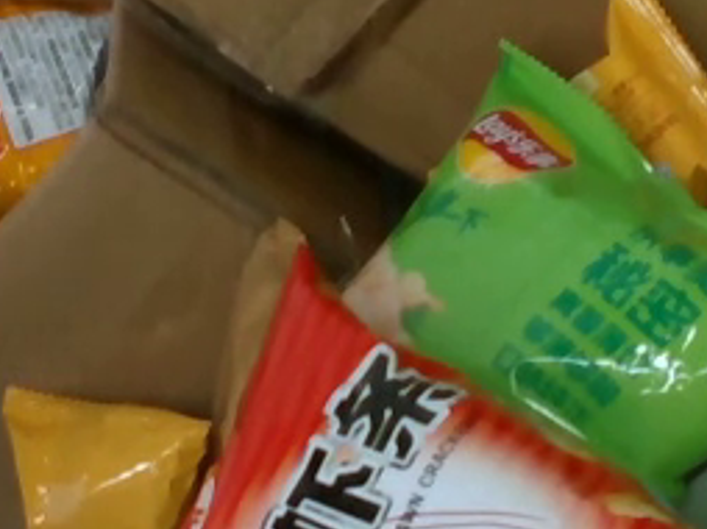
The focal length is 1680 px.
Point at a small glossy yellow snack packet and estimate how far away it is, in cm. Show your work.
Location: (652, 79)
Opposite edges: (635, 141), (705, 74)
Apparent span = sqrt((705 - 635)^2 + (141 - 74)^2) = 97 px
Actual span: about 2.8 cm
Distance from the camera = focal length * actual span / apparent span = 1680 * 2.8 / 97 = 48.5 cm
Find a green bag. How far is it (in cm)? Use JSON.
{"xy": [644, 321], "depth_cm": 41.3}
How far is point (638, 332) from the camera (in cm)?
41.3
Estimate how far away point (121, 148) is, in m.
0.48
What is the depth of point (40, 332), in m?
0.52
